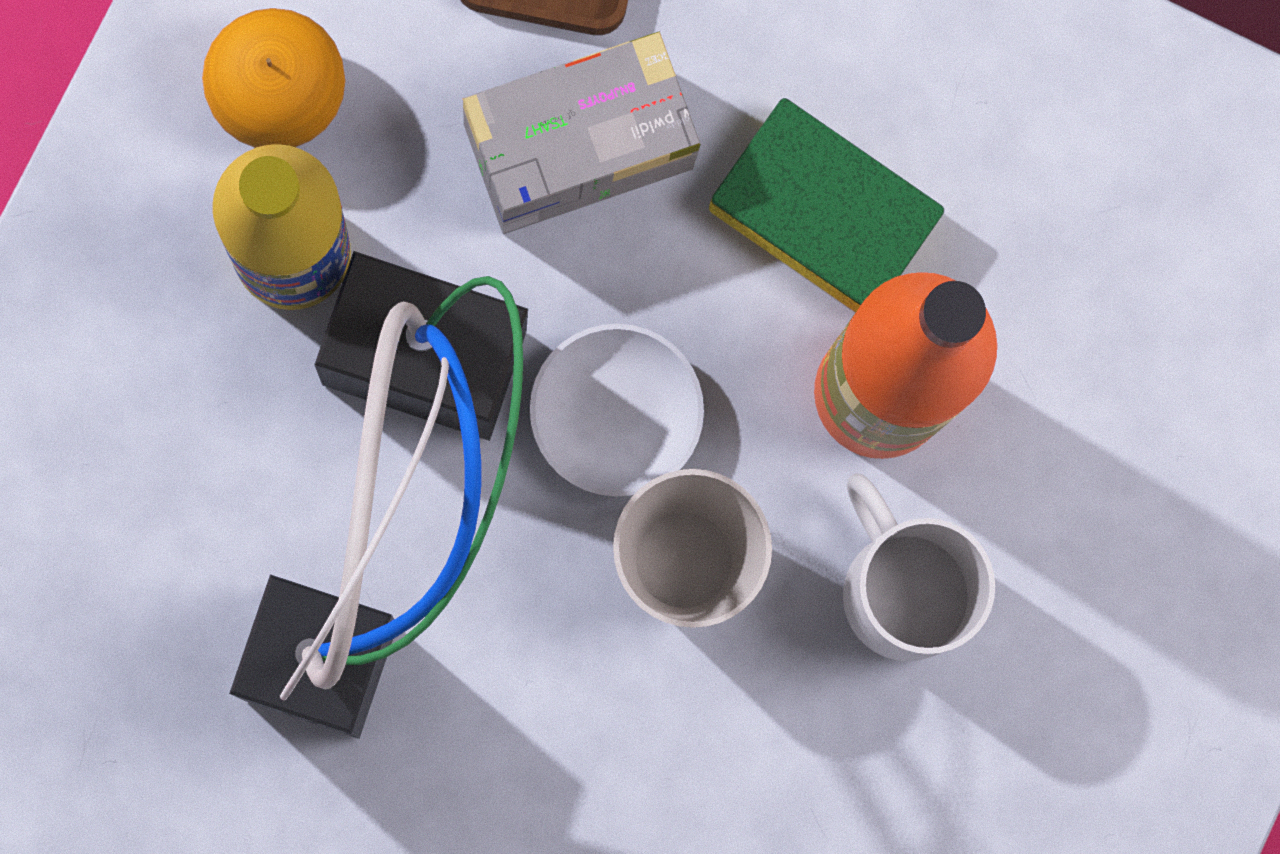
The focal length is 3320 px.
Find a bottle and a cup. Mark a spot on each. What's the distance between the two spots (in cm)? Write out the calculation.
Bottle: pixel (282, 226), depth ≈ 170.1 cm
Cup: pixel (692, 548), depth ≈ 185.8 cm
Gap across the image ≈ 27.3 cm
Depth gap = 185.8 − 170.1 = 15.7 cm
Distance = √(gap across the image² + depth gap²) = √(27.3² + 15.7²) = 31.5 cm
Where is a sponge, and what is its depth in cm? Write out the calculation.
Location: (824, 206)
Edge pixels: (744, 151), (907, 265)
Size in pixels = √((907 − 744)² + (265 − 151)²) = 199 px
Actual size ≈ 11.1 cm
Distance from the camera = focal length × actual size ÷ size in pixels = 3320 × 11.1 ÷ 199 = 185.2 cm
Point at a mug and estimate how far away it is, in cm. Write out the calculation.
Location: (914, 581)
Edge pixels: (851, 566), (992, 571)
Size in pixels = √((992 − 851)² + (571 − 566)²) = 141 px
Actual size ≈ 7.6 cm
Distance from the camera = focal length × actual size ÷ size in pixels = 3320 × 7.6 ÷ 141 = 179.0 cm
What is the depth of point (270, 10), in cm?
183.1
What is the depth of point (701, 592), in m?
1.856
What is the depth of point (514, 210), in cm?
181.4
